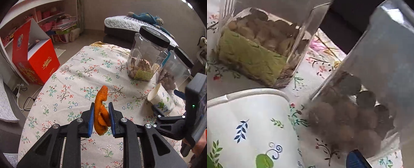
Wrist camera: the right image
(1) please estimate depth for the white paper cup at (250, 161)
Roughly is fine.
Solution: 87 mm
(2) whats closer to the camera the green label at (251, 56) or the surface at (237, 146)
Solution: the surface at (237, 146)
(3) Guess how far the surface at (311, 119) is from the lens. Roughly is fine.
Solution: 178 mm
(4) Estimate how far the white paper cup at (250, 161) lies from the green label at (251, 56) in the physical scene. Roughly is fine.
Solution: 106 mm
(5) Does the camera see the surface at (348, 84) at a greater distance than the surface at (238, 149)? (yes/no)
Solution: yes
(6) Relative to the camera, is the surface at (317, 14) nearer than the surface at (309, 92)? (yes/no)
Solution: yes
